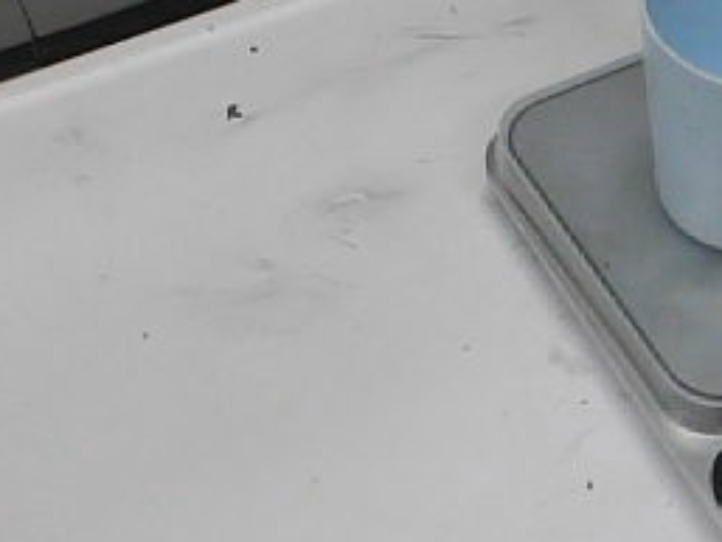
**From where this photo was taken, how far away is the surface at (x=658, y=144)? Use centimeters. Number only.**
41.8

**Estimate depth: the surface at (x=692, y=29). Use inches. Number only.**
16.4

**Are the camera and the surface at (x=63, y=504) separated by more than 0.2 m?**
yes

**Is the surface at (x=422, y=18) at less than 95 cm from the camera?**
yes

